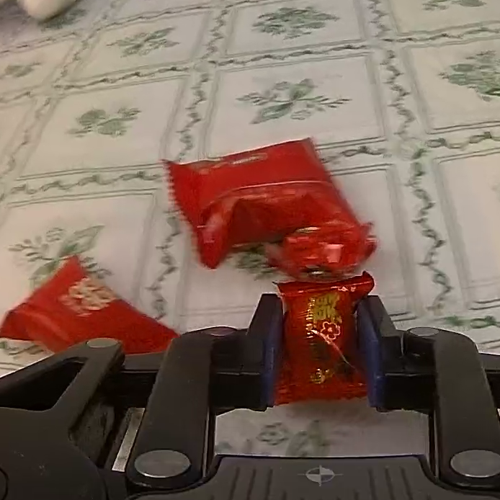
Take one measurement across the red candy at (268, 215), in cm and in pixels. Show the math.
Actual size ≈ 5.5 cm
Endpoints: (193, 228), (346, 203)
Size in the image = √((346 − 193)² + (228 − 203)²) = 155 px
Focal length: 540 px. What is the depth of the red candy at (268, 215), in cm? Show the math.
Distance from the camera = focal length × actual size ÷ size in the image = 540 × 5.5 ÷ 155 = 19.2 cm
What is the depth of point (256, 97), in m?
0.27
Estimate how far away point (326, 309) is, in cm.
13.3
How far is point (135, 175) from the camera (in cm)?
23.8
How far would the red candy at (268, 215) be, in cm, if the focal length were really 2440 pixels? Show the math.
Distance from the camera = focal length × actual size ÷ size in the image = 2440 × 5.5 ÷ 155 = 86.6 cm
